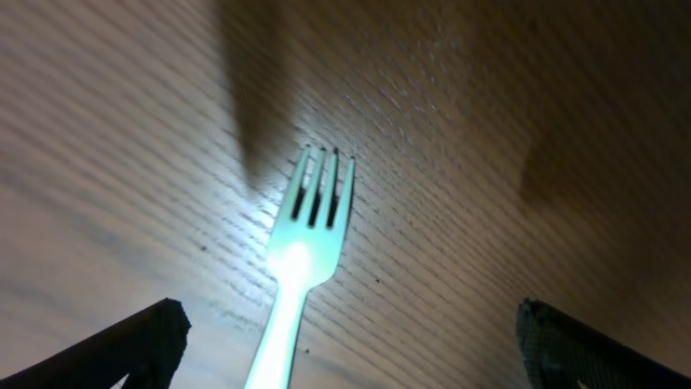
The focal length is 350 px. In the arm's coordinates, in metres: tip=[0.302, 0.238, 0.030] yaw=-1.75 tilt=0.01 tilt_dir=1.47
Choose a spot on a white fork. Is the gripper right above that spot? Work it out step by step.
White fork: at (306, 242)
Going straight down, the gripper lands at: (347, 248)
Gap right in the image: about -0.015 m
Gap up in the image: about 0.003 m
Image right, in the arm's axes = (cos(yaw), sin(yaw)) = (cos(-1.75), sin(-1.75)) = (-0.178, -0.984)
Image up, in the arm's axes = (-sin(yaw), cos(yaw)) = (0.984, -0.178)
Move = gap right * image right + gap up * image up = -0.015 * (-0.178, -0.984) + 0.003 * (0.984, -0.178) = (0.006, 0.014) m
New position = tip + move = (0.302, 0.238) + (0.006, 0.014) = (0.308, 0.252) m
Distance to move = sqrt(0.006^2 + 0.014^2) = 0.015 m
Lined up (within 0.02 m)? 0.015 < 0.02, so yes
